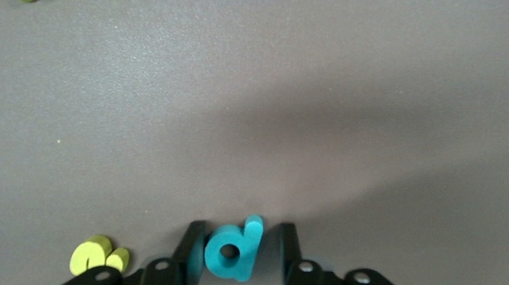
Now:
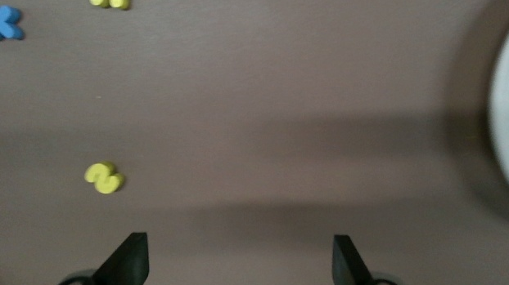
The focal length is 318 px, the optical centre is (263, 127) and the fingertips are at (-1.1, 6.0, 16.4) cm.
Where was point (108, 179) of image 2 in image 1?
[107, 261]
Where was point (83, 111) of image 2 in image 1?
[39, 169]
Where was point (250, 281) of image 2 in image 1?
out of view
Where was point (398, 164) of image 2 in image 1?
out of view
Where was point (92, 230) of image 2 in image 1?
out of view
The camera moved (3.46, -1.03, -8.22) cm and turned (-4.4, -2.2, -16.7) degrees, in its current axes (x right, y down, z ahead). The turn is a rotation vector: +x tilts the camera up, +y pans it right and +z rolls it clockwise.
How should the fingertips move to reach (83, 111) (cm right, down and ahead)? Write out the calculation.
Match in image 1: (39, 169)
Lens distortion: small
With the camera's turn undone = (39, 169) rotated by (4.4, 2.2, 16.7) degrees = (57, 81)
Disparity in y = 81 - 111 = -30 px
Pixels from centre = 81 - 127 = -46 px
Depth = (focal length * move down - pixels from centre * move ahead) / disparity = (318 * (-1.03) - (-46) * (-8.22)) / (-30) = (-327.54 - 378.12) / (-30) = -705.66 / (-30) = 23.5 cm
Right of the camera ≈ -13.5 cm
Down from the camera ≈ -1.2 cm
Offset = (right, down, depth) - fingertips = (-13.5, -1.2, 23.5) - (-1.1, 6.0, 16.4) = (-12.4, -7.2, 7.1) cm
If I closed now, would that point be between the fingertips? no
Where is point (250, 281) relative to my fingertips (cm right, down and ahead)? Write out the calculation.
Match in image 1: out of view, so can't triangulate
Depth by eye ≈ 25.2 cm
Right of the camera ≈ -1.1 cm
Down from the camera ≈ 12.4 cm
Offset = (right, down, depth) - fingertips = (-1.1, 12.4, 25.2) - (-1.1, 6.0, 16.4) = (0.0, 6.4, 8.8) cm
If I closed now, would that point be between the fingertips? no
